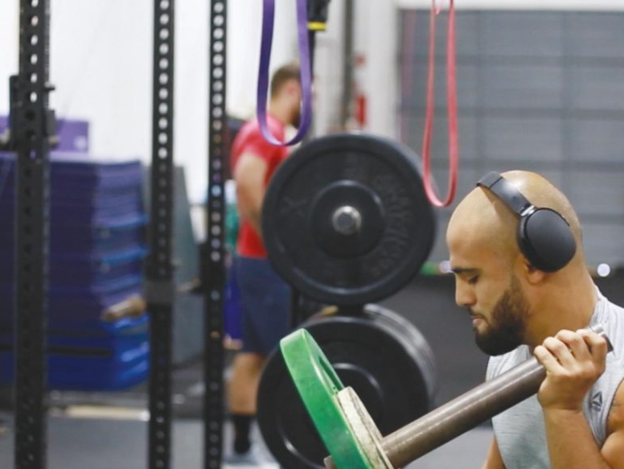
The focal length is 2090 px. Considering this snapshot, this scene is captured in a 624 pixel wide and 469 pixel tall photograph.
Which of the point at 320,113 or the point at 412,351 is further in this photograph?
the point at 320,113

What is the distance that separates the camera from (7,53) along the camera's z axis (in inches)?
377

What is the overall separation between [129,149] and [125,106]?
358 millimetres

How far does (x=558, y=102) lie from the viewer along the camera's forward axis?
21340mm

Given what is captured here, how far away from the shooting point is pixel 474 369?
11.7 m

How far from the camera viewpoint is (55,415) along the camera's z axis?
31.1 feet

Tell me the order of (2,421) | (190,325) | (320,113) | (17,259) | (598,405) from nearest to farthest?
(598,405)
(17,259)
(2,421)
(190,325)
(320,113)

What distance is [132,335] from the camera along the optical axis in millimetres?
10734

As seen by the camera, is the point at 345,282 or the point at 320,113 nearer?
the point at 345,282

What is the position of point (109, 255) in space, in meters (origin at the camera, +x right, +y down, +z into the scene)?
(-1.02, 0.11, 10.50)

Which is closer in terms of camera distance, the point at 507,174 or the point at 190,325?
the point at 507,174

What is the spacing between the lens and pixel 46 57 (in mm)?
4667

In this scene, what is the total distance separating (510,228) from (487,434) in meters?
6.20

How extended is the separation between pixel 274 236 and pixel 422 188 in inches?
16.2

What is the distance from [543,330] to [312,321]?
2390mm

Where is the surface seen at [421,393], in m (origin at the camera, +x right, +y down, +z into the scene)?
(0.27, 0.40, 5.18)

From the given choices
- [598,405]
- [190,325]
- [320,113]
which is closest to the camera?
[598,405]

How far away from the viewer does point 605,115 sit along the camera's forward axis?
21.2 meters

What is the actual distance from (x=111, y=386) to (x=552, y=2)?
11.9 m

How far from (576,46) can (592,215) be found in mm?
1739

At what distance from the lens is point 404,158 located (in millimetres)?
5208

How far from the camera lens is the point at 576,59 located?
21136mm

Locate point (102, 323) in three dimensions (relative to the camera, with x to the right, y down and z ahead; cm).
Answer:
(-102, 43, 1013)
